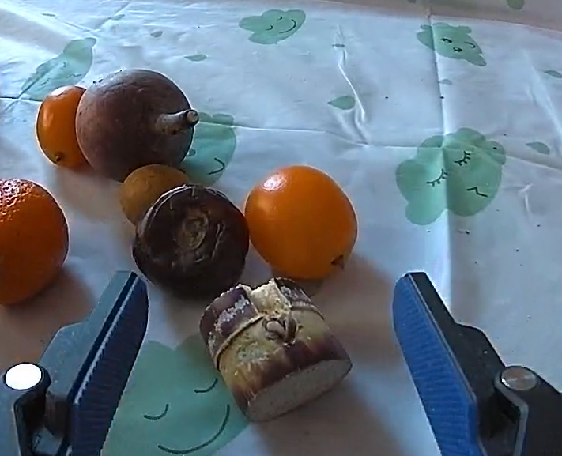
Operator: How far does the camera sit from the spot at pixel <164, 191>?
Robot: About 16.7cm
Operator: How far does the camera sit from the spot at pixel <333, 94>?
Robot: About 24.9cm
Operator: How far does the camera sit from the spot at pixel <41, 429>?
Robot: About 6.8cm
Operator: How far does the camera sit from the spot at pixel <416, 89>?
Robot: About 25.1cm
Operator: How far does the camera sit from the spot at pixel <184, 283>?
Robot: About 14.9cm
Operator: How far does the camera sit from the spot at pixel <3, 112>?
Robot: About 24.2cm
Operator: What's the z-distance of the spot at pixel <433, 44> from the camera?
Robot: About 29.4cm
Operator: Give me the direct distance from the spot at pixel <333, 94> to the spot at pixel <416, 89>.
Robot: About 4.7cm
